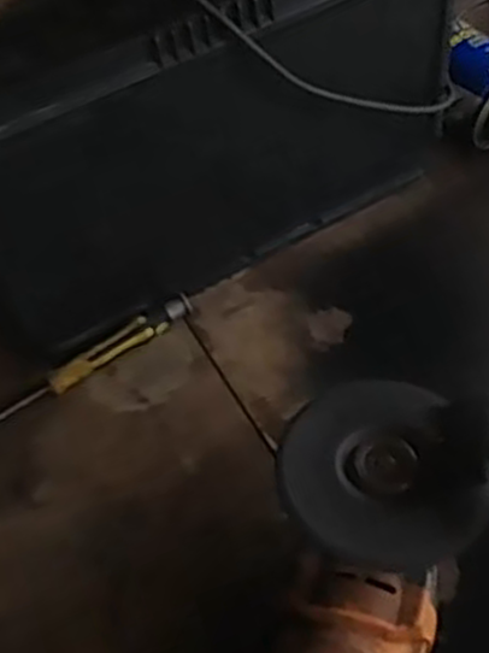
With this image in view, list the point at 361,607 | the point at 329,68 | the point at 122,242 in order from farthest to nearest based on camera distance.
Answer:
the point at 122,242
the point at 329,68
the point at 361,607

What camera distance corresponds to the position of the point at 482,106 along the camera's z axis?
0.590 meters

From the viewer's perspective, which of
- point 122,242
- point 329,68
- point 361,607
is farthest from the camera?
point 122,242

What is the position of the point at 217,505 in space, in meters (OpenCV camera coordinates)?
(-0.015, 0.097, 0.498)

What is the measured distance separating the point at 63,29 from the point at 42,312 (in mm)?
168

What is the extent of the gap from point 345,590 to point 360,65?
0.274 meters

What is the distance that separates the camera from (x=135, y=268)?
1.789 feet

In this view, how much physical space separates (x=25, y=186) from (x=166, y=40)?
10.5 cm

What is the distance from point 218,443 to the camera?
52.1 cm

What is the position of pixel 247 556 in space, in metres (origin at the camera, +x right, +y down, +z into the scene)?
(0.002, 0.119, 0.475)

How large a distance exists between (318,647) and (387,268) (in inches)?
10.47

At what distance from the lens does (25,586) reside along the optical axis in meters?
0.489

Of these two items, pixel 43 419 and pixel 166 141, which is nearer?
pixel 166 141

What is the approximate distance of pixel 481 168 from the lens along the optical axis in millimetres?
610

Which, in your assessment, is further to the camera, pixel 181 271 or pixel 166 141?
pixel 181 271

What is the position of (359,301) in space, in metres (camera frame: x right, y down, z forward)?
(0.073, -0.016, 0.565)

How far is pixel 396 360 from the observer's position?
539mm

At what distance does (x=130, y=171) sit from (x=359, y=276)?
169 mm

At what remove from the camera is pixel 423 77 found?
1.710 ft

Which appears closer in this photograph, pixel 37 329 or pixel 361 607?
pixel 361 607

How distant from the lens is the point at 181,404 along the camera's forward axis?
53.8 centimetres

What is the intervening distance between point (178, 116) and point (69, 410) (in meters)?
0.188

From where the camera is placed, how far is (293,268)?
58.6 centimetres
